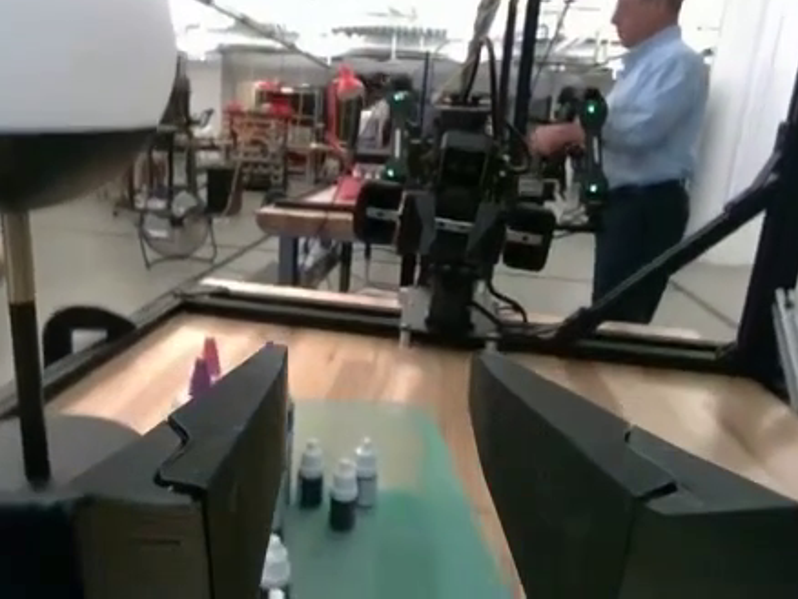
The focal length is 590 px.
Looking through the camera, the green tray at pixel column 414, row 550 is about 38.0 centimeters away.
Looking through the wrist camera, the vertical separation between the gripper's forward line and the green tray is 24.1 centimeters down.
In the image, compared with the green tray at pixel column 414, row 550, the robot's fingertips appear higher.
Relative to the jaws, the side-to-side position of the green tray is 4.0 centimeters to the right.
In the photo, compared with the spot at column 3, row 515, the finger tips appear higher.
